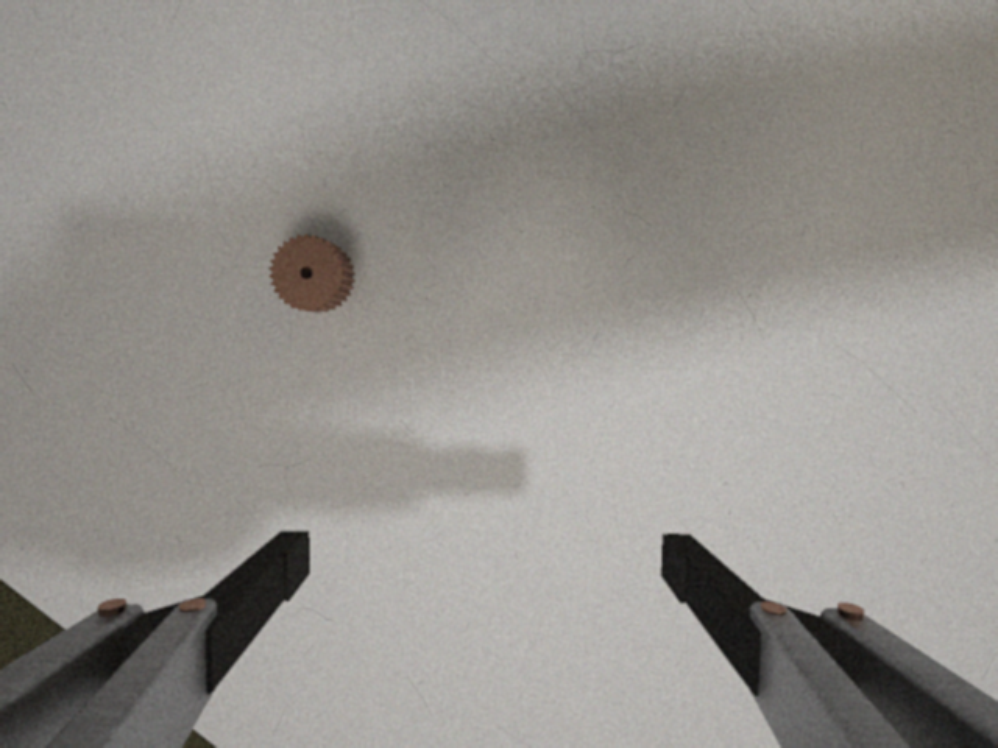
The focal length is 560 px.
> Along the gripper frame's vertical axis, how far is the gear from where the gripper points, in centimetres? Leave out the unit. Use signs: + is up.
+8.5
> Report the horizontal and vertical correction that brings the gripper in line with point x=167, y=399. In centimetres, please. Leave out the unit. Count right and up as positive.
[-15.4, +3.0]
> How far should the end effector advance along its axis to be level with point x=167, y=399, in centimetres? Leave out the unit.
11.7
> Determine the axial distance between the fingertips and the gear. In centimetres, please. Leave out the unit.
9.5
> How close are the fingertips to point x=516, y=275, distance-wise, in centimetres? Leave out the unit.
14.1
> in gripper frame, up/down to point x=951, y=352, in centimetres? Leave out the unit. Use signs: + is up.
+5.3
